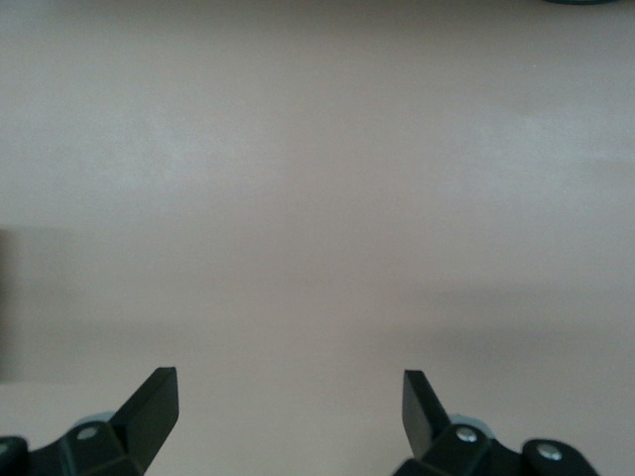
How far away does the spot at pixel (267, 77) sit from the point where this was shot? Use a full sentence.
From the viewpoint of this photo, the spot at pixel (267, 77) is 22.3 inches away.

Tell me how far into the scene the spot at pixel (145, 266) sits, measured from the camera. Use a full sentence.
The spot at pixel (145, 266) has a depth from the camera of 23.3 inches.

Guess how far the spot at pixel (549, 127) is from the lens. Use a full sentence.
Seen from the camera, the spot at pixel (549, 127) lies at a depth of 22.4 inches.

From this vantage point, how far off is the spot at pixel (345, 98)? Use a full sentence.
The camera sees the spot at pixel (345, 98) at a depth of 22.3 inches.

What's the camera depth reading for the spot at pixel (596, 439)? Use a full sentence.
The camera is separated from the spot at pixel (596, 439) by 23.9 inches.

